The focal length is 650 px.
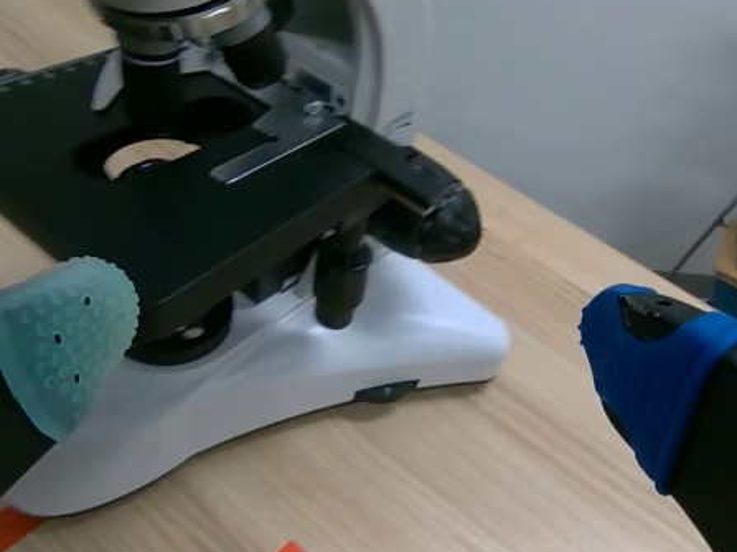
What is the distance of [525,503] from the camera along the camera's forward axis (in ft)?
1.268

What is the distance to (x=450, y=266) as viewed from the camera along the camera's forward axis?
21.11 inches

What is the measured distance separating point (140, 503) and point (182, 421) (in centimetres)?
6.0

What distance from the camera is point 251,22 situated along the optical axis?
0.235 metres

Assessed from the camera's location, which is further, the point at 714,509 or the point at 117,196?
the point at 117,196

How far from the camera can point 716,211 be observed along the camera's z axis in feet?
4.541

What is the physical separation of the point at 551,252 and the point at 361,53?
13.05 inches

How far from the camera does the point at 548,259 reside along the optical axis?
0.567 m

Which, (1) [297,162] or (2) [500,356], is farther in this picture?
(2) [500,356]

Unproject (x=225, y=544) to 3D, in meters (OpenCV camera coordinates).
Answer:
(-0.076, 0.143, 0.341)

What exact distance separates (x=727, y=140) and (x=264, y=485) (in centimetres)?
128.5

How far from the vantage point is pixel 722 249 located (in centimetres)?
112.4

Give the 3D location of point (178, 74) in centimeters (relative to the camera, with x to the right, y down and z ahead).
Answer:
(-7.3, -7.8, 25.6)

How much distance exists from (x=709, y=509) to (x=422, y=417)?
339 mm

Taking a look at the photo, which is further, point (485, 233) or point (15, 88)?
point (485, 233)

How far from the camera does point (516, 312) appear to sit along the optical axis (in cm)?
51.0

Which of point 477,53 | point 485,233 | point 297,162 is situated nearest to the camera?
point 297,162

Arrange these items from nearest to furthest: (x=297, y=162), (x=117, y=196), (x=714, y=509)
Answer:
(x=714, y=509), (x=117, y=196), (x=297, y=162)

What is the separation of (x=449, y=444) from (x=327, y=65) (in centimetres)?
24.0

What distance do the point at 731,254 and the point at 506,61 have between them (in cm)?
59.6

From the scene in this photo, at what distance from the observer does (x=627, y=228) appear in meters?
1.486

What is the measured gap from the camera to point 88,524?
337 millimetres

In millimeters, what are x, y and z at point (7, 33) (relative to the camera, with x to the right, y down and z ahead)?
(-361, -243, 668)
